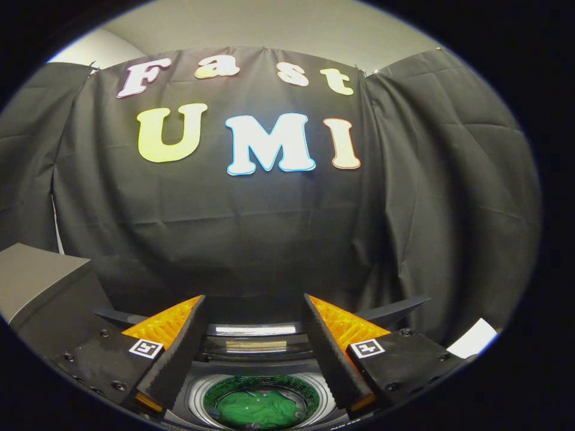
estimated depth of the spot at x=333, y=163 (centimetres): 87
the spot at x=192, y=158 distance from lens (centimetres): 71
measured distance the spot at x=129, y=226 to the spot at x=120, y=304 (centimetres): 50
